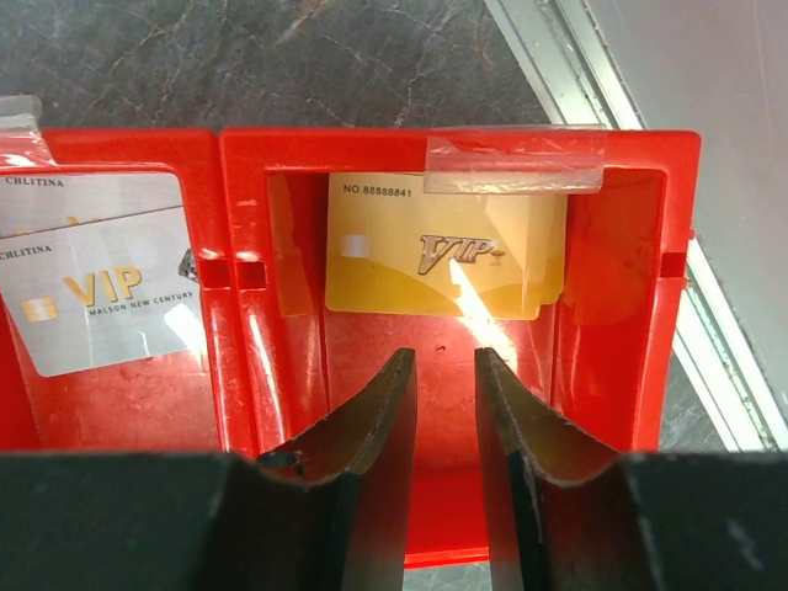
To center the gripper on the white card at (99, 289), go left or right?
Left
How much space is there between your fingertips and the red tray at (589, 353)?
About 6.8 centimetres
I want to know the distance between the gripper fingertips and the gold card at (440, 255).
About 6.5 centimetres
How much approach distance remains between the fingertips and the white card at (99, 289)?
About 4.5 centimetres
